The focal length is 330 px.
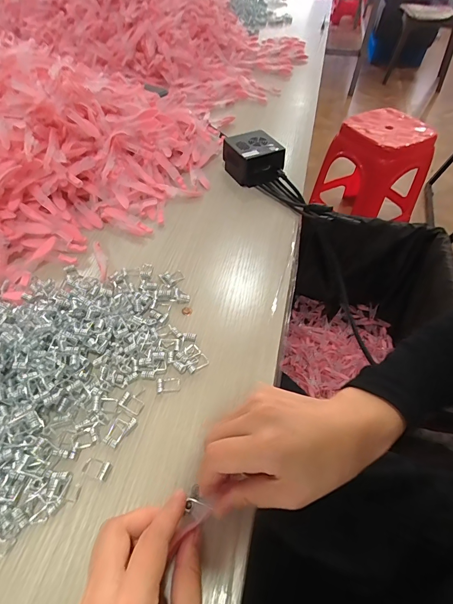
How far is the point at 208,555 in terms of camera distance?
23.6 centimetres

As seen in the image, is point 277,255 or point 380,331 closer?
point 277,255

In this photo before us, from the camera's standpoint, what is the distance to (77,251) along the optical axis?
1.414ft

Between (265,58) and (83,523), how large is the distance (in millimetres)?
1029

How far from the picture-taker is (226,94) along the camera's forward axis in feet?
2.416

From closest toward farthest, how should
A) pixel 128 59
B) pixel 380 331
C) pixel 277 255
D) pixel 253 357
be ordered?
pixel 253 357 < pixel 277 255 < pixel 128 59 < pixel 380 331

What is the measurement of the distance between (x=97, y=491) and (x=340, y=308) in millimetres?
1159

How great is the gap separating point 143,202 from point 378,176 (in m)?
1.187

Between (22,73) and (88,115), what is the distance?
0.354 feet

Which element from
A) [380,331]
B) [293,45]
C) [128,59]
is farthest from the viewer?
[380,331]

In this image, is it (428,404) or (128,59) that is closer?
(428,404)

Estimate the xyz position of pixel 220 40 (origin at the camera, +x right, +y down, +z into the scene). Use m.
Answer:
(-0.017, -0.672, 0.868)

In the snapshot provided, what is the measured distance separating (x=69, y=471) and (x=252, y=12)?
54.98 inches

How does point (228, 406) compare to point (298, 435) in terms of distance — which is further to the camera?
point (228, 406)

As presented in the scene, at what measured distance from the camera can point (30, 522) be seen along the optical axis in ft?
0.794

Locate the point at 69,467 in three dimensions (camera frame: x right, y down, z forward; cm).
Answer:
(-12.8, 13.5, 26.7)

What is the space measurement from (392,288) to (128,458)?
1.095 meters

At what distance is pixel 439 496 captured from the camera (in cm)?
36.4

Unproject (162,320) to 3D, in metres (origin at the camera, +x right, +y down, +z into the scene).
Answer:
(-0.071, 0.021, 0.363)

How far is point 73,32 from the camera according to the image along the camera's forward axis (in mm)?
732

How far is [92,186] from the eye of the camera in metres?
0.488

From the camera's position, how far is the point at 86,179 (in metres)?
0.492

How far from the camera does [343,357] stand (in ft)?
3.465
